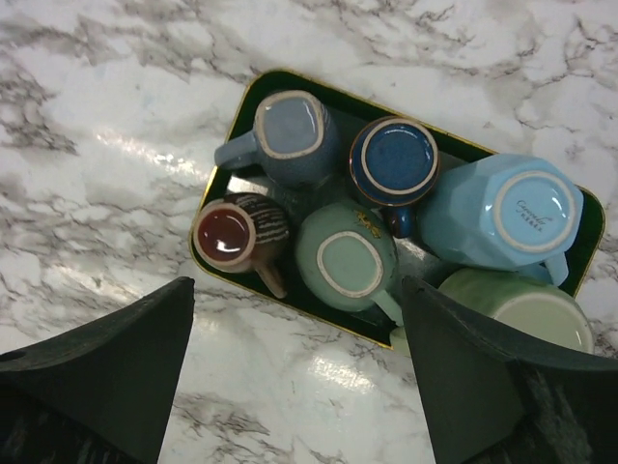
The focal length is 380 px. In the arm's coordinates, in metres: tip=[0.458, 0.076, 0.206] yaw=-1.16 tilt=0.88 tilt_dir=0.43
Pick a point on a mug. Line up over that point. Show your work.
Mug: at (241, 231)
Spot straight below the gripper: (308, 262)
Offset right in the picture ≈ -0.042 m
Offset up in the picture ≈ 0.023 m
Picture right, in the arm's axes = (cos(yaw), sin(yaw)) = (cos(-1.16), sin(-1.16)) = (0.399, -0.917)
Picture up, in the arm's axes = (-sin(yaw), cos(yaw)) = (0.917, 0.399)
Move = offset right × picture right + offset up × picture up = -0.042 × (0.399, -0.917) + 0.023 × (0.917, 0.399) = (0.004, 0.048) m
Target = tip + move = (0.458, 0.076) + (0.004, 0.048) = (0.462, 0.124) m
Distance to move = √(0.004² + 0.048²) = 0.048 m
Lined up before the move (within 0.02 m)? 0.048 ≥ 0.02, so no
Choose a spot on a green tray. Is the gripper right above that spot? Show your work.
Green tray: at (354, 111)
Spot straight below the gripper: (308, 262)
Offset right in the picture ≈ 0.039 m
Offset up in the picture ≈ 0.125 m
Picture right, in the arm's axes = (cos(yaw), sin(yaw)) = (cos(-1.16), sin(-1.16)) = (0.399, -0.917)
Picture up, in the arm's axes = (-sin(yaw), cos(yaw)) = (0.917, 0.399)
Move = offset right × picture right + offset up × picture up = 0.039 × (0.399, -0.917) + 0.125 × (0.917, 0.399) = (0.130, 0.014) m
Target = tip + move = (0.458, 0.076) + (0.130, 0.014) = (0.588, 0.090) m
Distance to move = √(0.130² + 0.014²) = 0.131 m
Lined up (within 0.02 m)? 0.131 ≥ 0.02, so no
